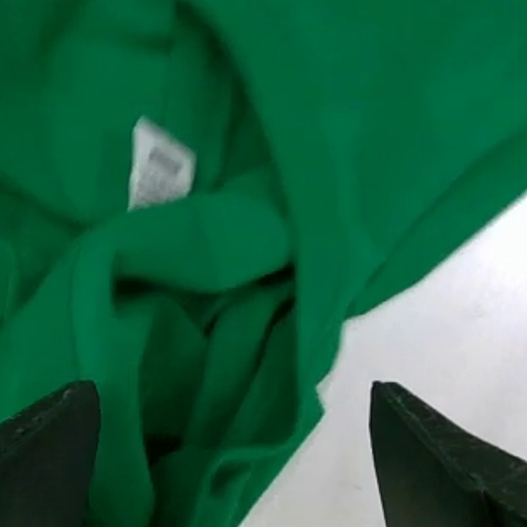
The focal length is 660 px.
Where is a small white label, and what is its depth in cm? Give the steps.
Location: (162, 164)
Edge pixels: (133, 163), (193, 167)
Span in the image = sqrt((193 - 133)**2 + (167 - 163)**2) = 60 px
Physical span ~ 2.2 cm
Distance = focal length * physical span / span in the image = 660 * 2.2 / 60 = 24.2 cm
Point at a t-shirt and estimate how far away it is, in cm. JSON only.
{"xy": [36, 162], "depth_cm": 23.1}
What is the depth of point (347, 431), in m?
0.275
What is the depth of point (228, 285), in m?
0.218
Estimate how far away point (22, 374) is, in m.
0.196
